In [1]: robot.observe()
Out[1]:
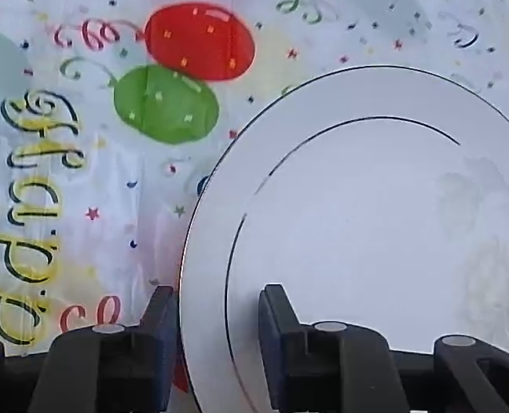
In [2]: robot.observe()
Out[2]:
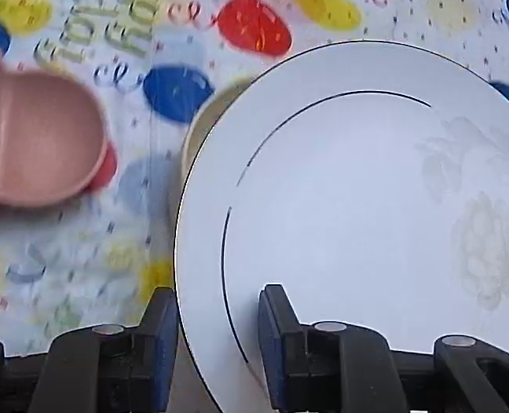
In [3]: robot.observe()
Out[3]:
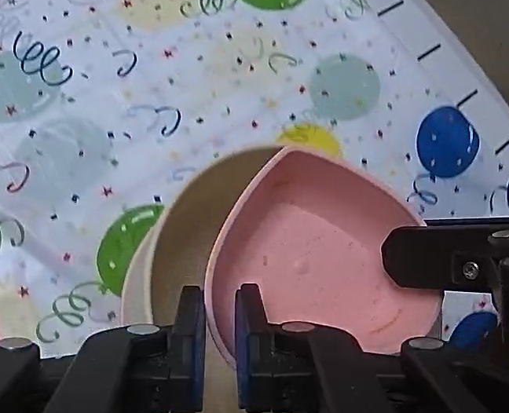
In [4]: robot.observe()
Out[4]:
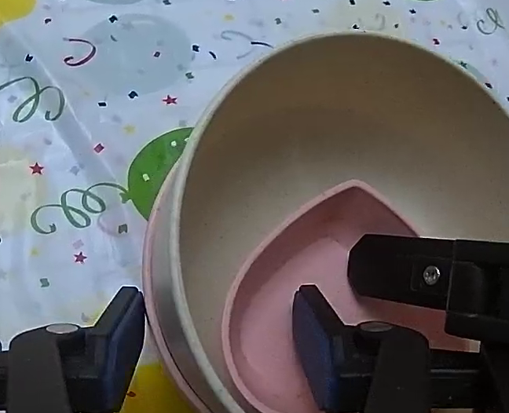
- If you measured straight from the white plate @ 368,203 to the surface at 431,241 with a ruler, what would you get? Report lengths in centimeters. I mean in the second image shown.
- 2.7 cm
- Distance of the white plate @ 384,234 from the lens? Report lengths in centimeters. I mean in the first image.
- 18.1 cm
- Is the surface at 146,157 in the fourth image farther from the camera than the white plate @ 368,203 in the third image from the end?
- yes
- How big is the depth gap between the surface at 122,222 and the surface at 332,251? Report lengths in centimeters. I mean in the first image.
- 3.7 cm
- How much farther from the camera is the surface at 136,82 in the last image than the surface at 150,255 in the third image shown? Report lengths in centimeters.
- 6.9 cm
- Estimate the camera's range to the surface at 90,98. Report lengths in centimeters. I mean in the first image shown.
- 22.1 cm
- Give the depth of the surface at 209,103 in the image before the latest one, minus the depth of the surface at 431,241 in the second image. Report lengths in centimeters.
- 11.7 cm
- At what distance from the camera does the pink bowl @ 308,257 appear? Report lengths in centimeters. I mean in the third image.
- 19.5 cm
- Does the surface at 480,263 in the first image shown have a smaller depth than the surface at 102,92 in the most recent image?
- yes
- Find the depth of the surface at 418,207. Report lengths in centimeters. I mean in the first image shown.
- 18.6 cm
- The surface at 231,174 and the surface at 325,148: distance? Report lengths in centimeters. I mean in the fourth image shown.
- 3.1 cm
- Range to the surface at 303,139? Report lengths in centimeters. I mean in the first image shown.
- 17.6 cm
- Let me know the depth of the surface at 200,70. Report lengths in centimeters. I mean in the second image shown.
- 33.9 cm
